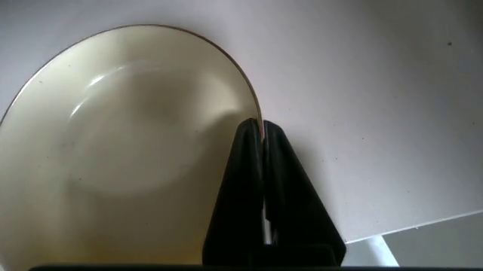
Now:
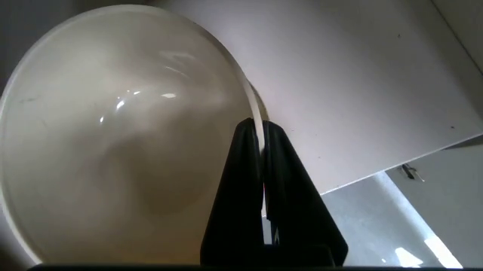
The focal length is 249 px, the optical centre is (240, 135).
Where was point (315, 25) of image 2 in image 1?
[330, 12]
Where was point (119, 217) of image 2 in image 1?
out of view
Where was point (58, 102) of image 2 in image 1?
out of view
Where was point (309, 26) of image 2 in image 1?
[322, 13]
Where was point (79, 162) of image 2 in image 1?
out of view
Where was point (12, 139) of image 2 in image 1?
out of view
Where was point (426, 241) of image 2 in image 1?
out of view
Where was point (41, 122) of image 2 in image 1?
out of view
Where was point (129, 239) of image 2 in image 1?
out of view
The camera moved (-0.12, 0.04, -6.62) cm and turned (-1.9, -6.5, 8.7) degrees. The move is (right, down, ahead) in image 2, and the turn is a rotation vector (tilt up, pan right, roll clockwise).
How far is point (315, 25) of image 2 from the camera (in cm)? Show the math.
Match in image 1: (330, 12)
Lens distortion: small
Without the rotation = (330, 12) rotated by (1.9, 6.5, -8.7) degrees = (343, -20)
Parallax in y = -20 - 25 = -45 px
Pixels from centre = -20 - 135 = -155 px
Depth = (focal length · move down - pixels from centre · move ahead) / parallax = (249 · 0.04 - (-155) · (-6.62)) / (-45) = (9.96 - 1026.1) / (-45) = -1016.14 / (-45) = 22.6 cm
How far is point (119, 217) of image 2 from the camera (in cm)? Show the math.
Match in image 1: out of view, so can't triangulate
Depth ≈ 17.0 cm
